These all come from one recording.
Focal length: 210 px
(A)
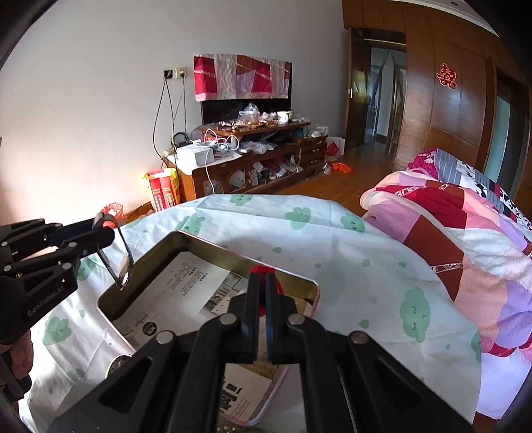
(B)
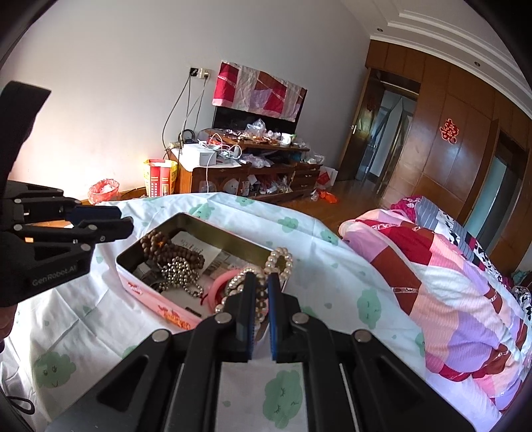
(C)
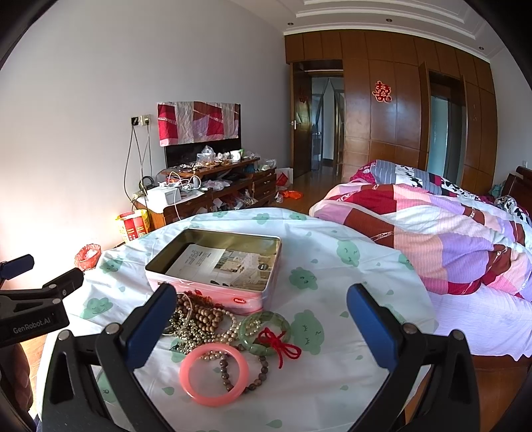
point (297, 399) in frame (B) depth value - 0.16 m
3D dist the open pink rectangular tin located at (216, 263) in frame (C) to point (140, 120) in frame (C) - 1.52 m
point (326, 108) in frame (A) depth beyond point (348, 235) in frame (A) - 1.90 m
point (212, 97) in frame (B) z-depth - 1.34 m
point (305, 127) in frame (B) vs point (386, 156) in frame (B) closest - point (305, 127) in frame (B)
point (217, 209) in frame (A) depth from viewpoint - 0.36 m
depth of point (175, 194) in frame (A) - 1.29 m
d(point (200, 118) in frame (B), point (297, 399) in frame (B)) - 1.69 m
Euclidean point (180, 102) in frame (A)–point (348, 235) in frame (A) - 1.46 m
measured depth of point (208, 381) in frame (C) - 0.17 m
